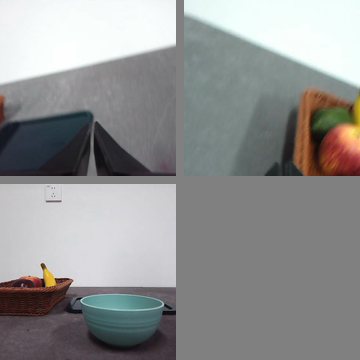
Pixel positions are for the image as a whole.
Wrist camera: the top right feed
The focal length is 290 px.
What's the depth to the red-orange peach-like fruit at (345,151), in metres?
0.354 m.
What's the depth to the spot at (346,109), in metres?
0.479 m.
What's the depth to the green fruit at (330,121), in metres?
0.418 m.
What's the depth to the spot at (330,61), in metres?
0.751 m.
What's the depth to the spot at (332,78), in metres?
0.760 m.
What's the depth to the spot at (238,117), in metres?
0.446 m.
